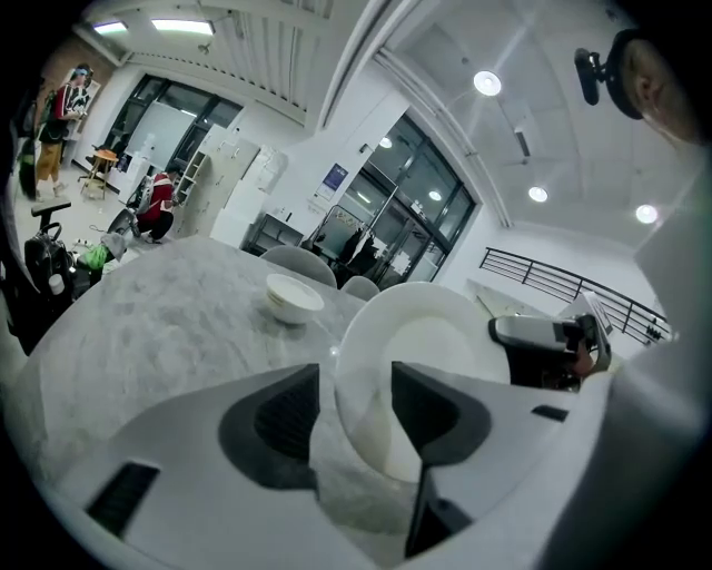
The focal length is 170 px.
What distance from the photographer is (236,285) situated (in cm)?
24.9

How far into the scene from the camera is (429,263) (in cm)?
467.5

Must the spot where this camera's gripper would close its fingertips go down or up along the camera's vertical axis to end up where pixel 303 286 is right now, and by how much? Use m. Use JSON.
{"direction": "up", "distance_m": 0.047}

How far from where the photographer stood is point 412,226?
4.00 m

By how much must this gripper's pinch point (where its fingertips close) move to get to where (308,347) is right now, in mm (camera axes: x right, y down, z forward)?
(-77, 39, 117)

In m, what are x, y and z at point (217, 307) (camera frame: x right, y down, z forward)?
(-0.179, 0.031, 0.178)

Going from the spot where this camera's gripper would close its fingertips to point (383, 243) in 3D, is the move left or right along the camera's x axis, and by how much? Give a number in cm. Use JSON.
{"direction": "right", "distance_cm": 61.6}

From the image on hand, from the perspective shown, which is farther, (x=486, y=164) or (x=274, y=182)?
(x=486, y=164)

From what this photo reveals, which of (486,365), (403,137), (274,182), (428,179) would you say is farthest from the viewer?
(428,179)

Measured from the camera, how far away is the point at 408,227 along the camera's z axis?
156.58 inches

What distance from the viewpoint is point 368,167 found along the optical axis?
311.2cm

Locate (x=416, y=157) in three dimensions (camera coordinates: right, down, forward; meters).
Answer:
(1.486, -3.141, 3.482)

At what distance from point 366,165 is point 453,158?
100.61 inches

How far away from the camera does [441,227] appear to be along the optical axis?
4432mm

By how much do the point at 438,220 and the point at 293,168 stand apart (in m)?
3.87

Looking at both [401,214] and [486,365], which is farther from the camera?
[401,214]

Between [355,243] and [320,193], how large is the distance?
3.672 ft

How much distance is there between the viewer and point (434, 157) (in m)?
3.65

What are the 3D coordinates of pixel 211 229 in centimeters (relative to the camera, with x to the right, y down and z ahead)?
(-215.4, -79.5, 197.5)

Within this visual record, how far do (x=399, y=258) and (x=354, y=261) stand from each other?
212.3cm

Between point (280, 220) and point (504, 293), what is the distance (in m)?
5.85

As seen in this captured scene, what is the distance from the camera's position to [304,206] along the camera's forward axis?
9.029ft

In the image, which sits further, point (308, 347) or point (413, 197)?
point (413, 197)

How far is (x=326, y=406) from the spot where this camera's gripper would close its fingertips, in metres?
0.10

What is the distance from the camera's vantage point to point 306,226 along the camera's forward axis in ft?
9.47

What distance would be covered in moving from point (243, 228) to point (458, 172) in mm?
5421

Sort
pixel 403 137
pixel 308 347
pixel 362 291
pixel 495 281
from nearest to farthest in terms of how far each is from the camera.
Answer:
pixel 308 347
pixel 362 291
pixel 403 137
pixel 495 281
